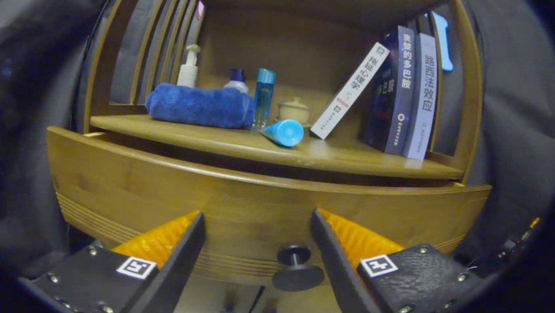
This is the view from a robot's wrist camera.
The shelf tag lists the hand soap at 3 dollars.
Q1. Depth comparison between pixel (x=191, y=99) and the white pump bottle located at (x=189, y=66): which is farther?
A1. The white pump bottle located at (x=189, y=66)

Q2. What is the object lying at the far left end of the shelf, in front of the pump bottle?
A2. It is a rolled-up blue towel.

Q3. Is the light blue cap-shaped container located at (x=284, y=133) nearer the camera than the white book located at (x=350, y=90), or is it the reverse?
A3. The light blue cap-shaped container

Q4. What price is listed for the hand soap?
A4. 3 dollars

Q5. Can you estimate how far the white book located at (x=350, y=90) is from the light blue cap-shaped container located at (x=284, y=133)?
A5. About 21.6cm

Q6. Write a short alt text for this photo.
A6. A robot gripper faces a wooden shelf holding books, toiletries and a blue towel above a drawer.

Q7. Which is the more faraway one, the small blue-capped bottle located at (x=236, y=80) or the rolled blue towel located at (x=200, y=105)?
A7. The small blue-capped bottle

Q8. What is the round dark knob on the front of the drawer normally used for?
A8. Pulling the drawer open

